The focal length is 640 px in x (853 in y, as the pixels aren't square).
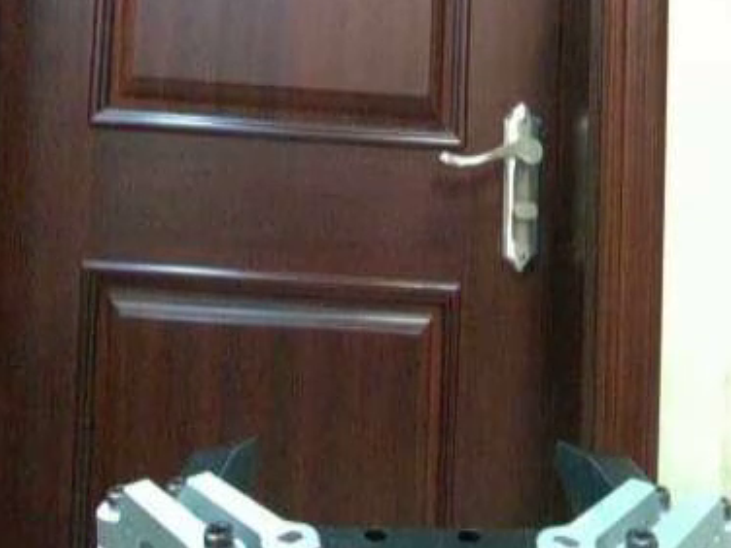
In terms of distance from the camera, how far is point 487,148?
0.77m

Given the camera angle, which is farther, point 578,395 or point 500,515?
point 500,515

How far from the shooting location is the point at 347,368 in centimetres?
76.0

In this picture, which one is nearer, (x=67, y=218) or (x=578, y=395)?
(x=578, y=395)

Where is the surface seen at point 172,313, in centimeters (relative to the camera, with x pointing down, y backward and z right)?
(3.5, -75.5, -23.1)

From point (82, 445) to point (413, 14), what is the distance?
0.55m

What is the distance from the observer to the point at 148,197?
0.76 m

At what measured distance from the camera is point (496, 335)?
76.4 cm

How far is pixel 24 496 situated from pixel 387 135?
534 mm

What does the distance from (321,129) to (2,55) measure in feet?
1.26

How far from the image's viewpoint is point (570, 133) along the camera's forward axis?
73.7 cm

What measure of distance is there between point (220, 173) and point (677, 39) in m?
0.53

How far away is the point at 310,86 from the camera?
0.76m

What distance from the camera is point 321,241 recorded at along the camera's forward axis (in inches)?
29.93

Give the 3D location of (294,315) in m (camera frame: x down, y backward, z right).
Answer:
(0.037, -0.759, -0.085)

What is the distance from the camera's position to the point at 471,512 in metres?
0.76

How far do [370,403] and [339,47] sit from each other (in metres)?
0.33

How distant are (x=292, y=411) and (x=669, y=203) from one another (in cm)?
46.2

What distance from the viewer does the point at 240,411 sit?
0.76 metres

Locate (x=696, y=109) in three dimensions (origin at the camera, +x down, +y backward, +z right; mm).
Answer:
(-134, -675, 361)
